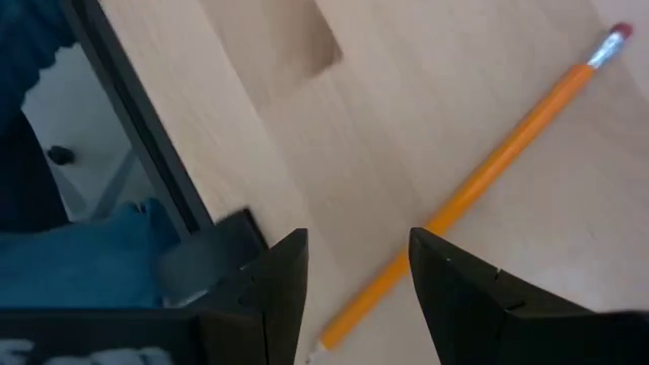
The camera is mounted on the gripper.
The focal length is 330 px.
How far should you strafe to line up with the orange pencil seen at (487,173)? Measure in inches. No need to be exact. Best guess: 2 in to the right.
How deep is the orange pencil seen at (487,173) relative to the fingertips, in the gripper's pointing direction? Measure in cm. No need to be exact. 4 cm in the pointing direction.
